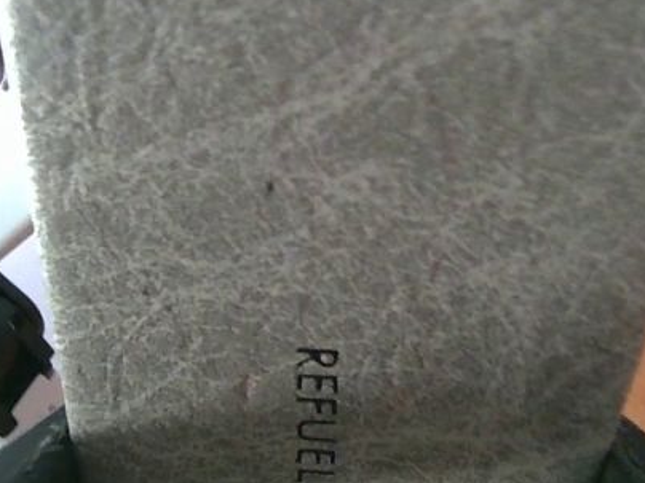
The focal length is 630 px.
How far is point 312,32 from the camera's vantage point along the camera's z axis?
0.049m

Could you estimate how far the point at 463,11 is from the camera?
1.92 inches

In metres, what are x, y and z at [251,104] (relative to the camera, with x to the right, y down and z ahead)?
(-0.006, -0.012, 0.052)

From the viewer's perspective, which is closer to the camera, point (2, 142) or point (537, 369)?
point (537, 369)

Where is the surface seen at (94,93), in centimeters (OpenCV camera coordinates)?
(-2.0, -1.3, 5.3)

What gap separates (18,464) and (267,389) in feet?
0.095

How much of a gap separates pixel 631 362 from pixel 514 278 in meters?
0.017

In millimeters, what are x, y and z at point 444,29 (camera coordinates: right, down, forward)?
(10, -17, 49)

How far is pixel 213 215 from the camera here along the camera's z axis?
5.7 cm

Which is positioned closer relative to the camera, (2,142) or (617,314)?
(617,314)

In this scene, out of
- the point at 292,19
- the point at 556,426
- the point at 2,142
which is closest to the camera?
the point at 292,19

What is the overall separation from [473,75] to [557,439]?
4.3 cm

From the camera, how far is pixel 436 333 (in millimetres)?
64

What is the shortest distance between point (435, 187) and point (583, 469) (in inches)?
1.58

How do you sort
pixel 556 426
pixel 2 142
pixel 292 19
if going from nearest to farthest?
pixel 292 19 < pixel 556 426 < pixel 2 142

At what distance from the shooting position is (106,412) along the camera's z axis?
7.0cm

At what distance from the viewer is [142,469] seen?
0.074 meters

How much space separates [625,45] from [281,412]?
4.9cm

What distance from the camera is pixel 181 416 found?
0.069m

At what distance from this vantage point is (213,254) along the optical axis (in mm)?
59

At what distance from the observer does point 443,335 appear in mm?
64

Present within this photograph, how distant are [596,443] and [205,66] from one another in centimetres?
5.9
